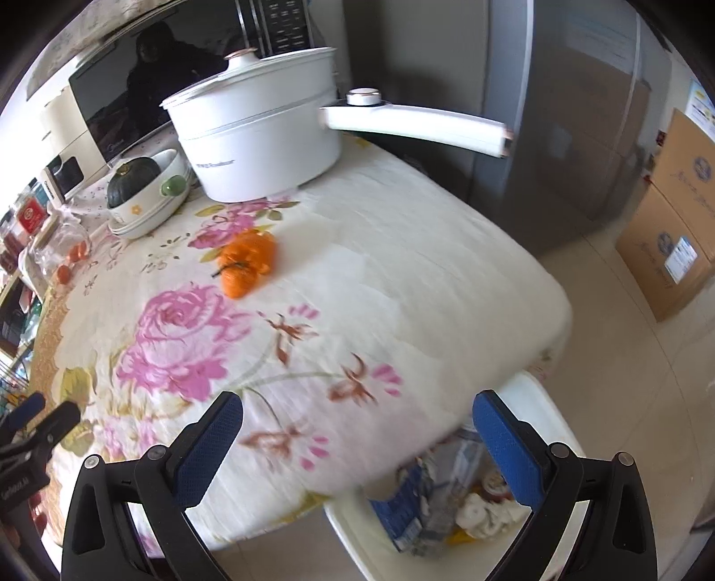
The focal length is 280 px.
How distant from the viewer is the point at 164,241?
12.12 inches

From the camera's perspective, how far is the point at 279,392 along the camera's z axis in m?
0.19

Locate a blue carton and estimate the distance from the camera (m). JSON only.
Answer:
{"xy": [400, 505], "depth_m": 0.252}

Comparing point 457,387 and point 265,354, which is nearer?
point 457,387

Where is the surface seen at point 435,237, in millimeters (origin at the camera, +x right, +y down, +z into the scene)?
(75, -76, 256)

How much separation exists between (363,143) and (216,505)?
48.8 cm

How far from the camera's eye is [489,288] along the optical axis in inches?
8.63

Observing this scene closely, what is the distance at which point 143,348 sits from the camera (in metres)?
0.22

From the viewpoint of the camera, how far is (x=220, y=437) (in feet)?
0.29

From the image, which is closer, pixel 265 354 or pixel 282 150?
pixel 265 354

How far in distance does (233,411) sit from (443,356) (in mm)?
146

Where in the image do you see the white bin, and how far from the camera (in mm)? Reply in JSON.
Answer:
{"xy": [543, 405], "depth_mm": 208}

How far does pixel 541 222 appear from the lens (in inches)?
17.56

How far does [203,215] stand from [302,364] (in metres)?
0.28

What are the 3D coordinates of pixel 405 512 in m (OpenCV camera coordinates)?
(0.054, 0.232, 0.260)

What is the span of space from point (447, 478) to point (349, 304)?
0.28m

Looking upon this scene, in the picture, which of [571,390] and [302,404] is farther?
[571,390]

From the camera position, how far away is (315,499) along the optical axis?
0.15m

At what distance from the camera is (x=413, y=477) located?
10.79 inches
